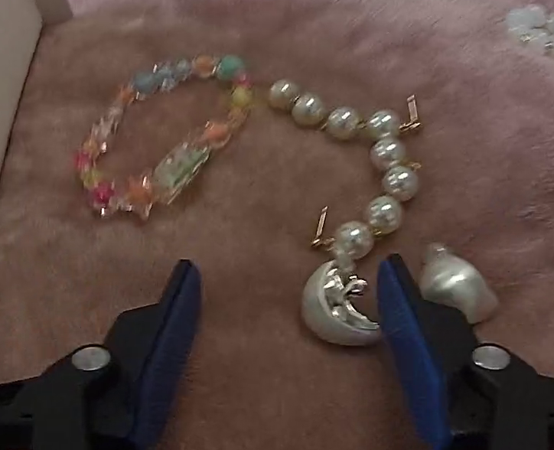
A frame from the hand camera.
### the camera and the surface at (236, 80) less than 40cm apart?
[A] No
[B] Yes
[B] Yes

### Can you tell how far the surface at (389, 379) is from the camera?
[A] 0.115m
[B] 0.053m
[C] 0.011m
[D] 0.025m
[A] 0.115m

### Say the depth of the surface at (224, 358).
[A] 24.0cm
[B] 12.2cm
[B] 12.2cm

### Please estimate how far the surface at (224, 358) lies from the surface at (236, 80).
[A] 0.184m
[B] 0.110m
[B] 0.110m

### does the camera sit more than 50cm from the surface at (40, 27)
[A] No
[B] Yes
[A] No

